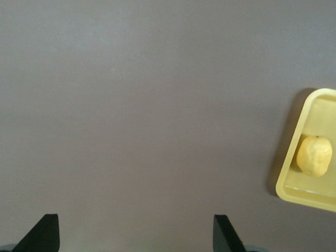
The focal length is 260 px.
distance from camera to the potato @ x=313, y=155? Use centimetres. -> Approximately 57.3 centimeters
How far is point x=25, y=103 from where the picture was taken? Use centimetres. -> Approximately 62.7 centimeters
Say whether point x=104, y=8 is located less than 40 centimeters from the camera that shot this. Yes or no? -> No
